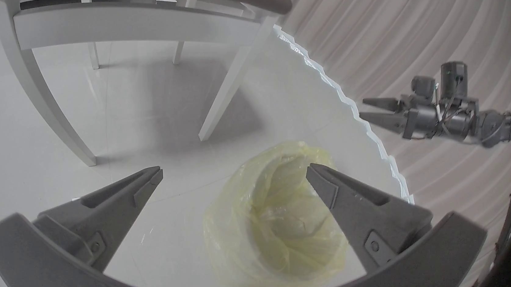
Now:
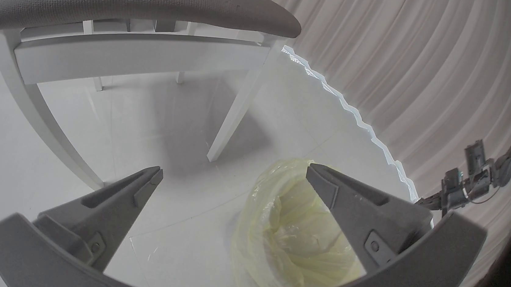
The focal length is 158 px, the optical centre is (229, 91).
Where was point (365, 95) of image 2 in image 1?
[363, 88]
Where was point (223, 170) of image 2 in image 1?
[214, 150]
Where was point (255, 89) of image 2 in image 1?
[246, 66]
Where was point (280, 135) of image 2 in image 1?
[274, 120]
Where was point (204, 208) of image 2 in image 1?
[193, 187]
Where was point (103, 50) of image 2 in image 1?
[93, 16]
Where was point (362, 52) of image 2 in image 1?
[363, 45]
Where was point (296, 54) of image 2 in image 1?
[296, 43]
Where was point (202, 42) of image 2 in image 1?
[189, 12]
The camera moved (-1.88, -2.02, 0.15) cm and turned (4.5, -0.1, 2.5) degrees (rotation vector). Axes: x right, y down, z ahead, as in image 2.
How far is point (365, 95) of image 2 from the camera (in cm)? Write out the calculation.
Match in image 1: (363, 88)
Lens distortion: too large to triangulate
Depth ≈ 101.3 cm
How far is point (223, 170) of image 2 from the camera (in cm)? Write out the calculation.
Match in image 1: (214, 150)
Lens distortion: too large to triangulate
Depth ≈ 46.0 cm
